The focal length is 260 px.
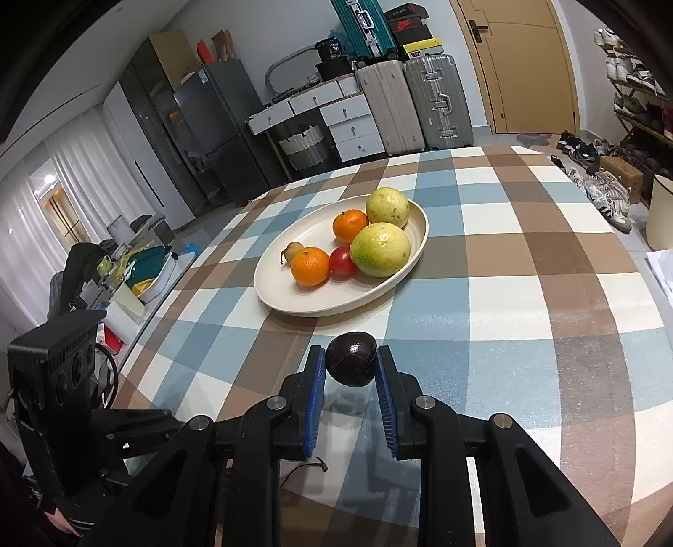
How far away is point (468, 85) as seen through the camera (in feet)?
4.574

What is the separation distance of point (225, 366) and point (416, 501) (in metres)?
0.212

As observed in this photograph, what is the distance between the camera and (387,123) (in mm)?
1480

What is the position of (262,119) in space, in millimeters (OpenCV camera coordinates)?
(-662, -1324, 1586)

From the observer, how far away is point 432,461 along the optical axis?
54 mm

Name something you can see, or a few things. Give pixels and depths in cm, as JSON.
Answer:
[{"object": "loose stem", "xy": [322, 466], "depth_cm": 14.0}, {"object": "dark purple plum", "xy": [351, 364], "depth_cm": 11.7}]

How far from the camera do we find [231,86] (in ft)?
4.909

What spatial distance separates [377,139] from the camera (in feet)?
5.237

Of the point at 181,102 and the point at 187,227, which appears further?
the point at 187,227

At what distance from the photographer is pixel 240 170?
196.9 centimetres

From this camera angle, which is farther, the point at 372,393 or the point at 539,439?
the point at 372,393

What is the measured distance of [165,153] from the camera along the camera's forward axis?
1.996 metres

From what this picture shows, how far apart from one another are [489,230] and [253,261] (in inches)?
12.61

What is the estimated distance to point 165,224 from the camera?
1546mm

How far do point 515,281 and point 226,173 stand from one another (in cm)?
249.2

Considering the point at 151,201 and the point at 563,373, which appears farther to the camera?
the point at 151,201

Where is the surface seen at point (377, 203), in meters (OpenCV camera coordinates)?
(0.030, -0.093, 0.258)

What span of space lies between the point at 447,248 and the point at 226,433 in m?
0.241
